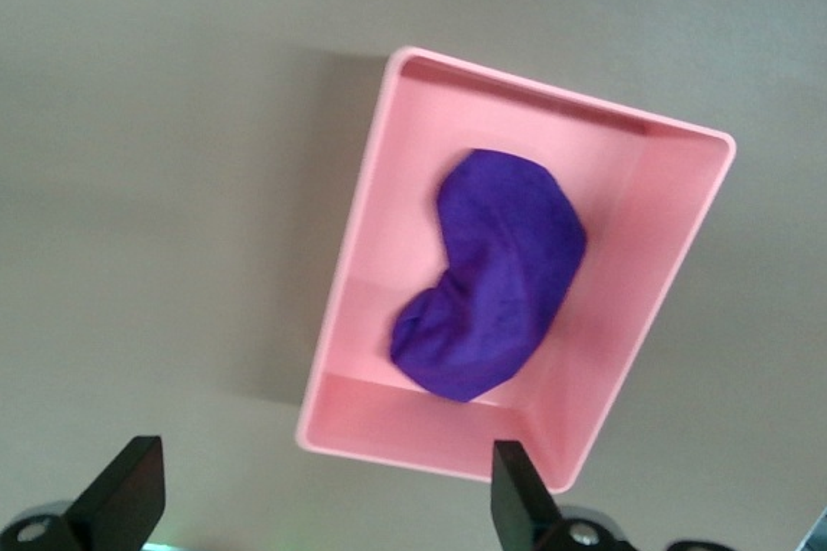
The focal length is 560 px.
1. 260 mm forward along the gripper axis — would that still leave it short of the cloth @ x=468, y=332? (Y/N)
Y
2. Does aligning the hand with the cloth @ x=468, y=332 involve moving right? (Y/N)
Y
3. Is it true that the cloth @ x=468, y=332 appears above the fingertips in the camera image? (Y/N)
Y
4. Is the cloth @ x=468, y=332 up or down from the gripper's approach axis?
down
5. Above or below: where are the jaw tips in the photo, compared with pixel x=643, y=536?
above
